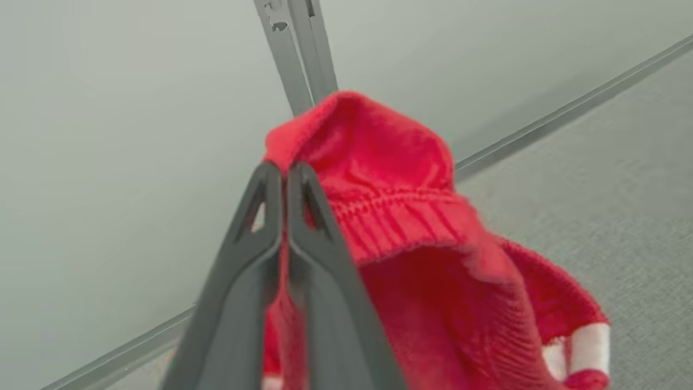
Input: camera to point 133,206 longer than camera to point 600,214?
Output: Yes.
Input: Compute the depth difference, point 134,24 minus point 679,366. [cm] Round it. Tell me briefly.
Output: The gap is 11 centimeters.
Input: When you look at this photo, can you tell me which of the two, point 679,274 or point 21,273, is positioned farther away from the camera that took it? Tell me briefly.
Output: Point 21,273 is further away.
